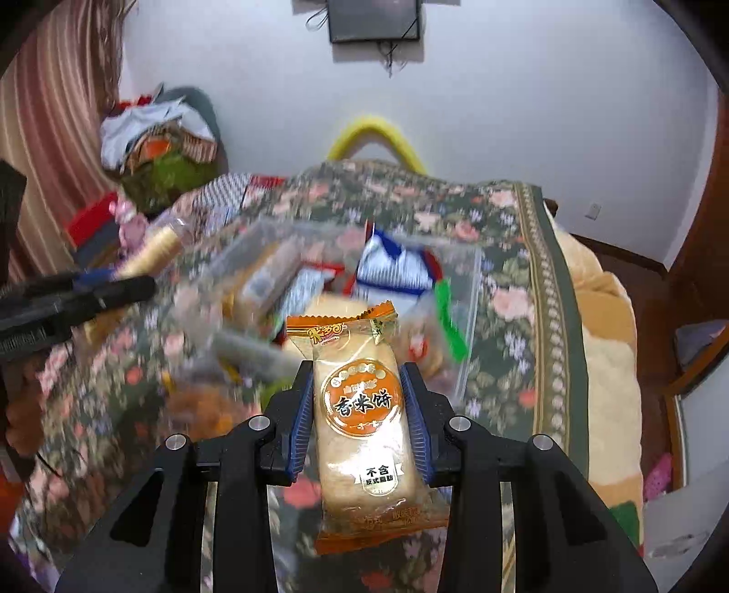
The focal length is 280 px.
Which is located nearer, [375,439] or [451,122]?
[375,439]

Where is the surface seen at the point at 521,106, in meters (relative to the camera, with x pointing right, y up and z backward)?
(0.748, 0.887, -0.878)

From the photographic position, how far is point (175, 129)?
1.020m

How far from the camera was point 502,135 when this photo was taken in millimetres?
1017

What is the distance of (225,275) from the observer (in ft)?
0.911

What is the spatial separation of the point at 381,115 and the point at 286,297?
1.221 meters

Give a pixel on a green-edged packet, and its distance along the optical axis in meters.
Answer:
[449,319], 0.187 meters

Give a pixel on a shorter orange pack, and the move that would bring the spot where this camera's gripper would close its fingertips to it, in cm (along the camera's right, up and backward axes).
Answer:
[361, 419], offset (0.1, -0.3, 4.0)

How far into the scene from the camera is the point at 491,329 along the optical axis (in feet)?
0.867

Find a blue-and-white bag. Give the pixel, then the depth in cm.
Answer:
(391, 269), 24.4 cm

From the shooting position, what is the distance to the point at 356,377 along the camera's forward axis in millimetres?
100

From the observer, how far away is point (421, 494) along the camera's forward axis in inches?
2.97

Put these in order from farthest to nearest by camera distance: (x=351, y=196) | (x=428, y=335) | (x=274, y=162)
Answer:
1. (x=274, y=162)
2. (x=351, y=196)
3. (x=428, y=335)

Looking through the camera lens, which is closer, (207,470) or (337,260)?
(207,470)

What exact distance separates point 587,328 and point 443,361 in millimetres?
210

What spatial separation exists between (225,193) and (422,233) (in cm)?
75.2

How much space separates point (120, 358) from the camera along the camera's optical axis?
0.904ft

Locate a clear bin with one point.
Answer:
(469, 329)

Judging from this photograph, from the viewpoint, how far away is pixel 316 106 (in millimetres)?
1135

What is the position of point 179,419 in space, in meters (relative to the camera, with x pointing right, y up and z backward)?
(-0.135, -0.089, -0.170)

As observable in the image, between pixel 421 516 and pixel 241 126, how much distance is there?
1723 millimetres
